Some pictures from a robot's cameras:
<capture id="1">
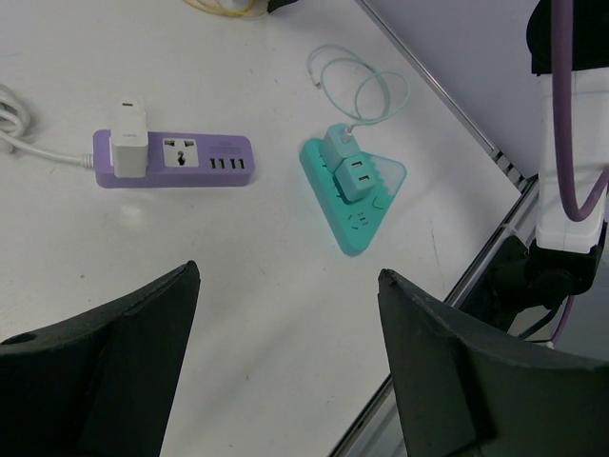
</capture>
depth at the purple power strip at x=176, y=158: 38.2 cm
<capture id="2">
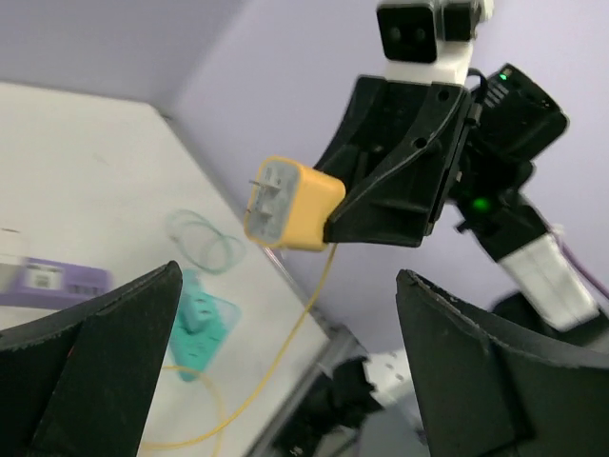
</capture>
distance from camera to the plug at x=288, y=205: 17.6 cm
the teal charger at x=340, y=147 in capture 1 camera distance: 41.5 cm
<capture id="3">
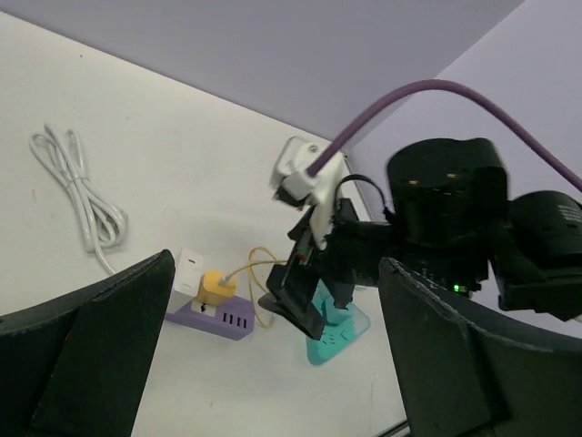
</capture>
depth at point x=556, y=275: 22.2 cm
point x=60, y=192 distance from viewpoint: 43.6 cm
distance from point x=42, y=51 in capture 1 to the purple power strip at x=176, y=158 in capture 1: 19.2 cm
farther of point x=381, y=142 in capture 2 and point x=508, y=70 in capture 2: Point x=508, y=70 in capture 2
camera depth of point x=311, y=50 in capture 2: 81.3 cm
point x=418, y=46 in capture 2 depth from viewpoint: 24.6 cm
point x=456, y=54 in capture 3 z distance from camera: 87.3 cm
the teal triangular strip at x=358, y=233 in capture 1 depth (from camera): 43.7 cm
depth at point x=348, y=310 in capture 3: 56.0 cm
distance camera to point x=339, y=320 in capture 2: 91.4 cm
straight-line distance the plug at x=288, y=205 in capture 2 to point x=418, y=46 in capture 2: 15.6 cm
